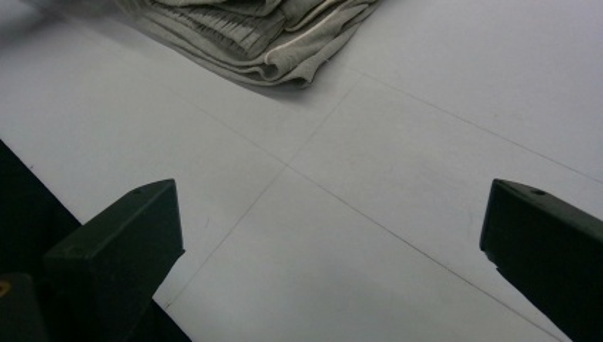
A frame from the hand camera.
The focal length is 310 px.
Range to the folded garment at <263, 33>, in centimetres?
Approx. 22.3 centimetres.
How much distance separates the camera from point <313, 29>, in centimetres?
Approx. 22.7 centimetres.
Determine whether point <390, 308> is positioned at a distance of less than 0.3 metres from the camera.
Yep.
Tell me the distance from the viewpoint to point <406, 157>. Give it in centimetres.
Approx. 19.8 centimetres.
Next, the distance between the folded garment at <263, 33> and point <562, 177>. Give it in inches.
Approx. 8.4 inches.
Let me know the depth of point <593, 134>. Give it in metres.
Approx. 0.191 metres.
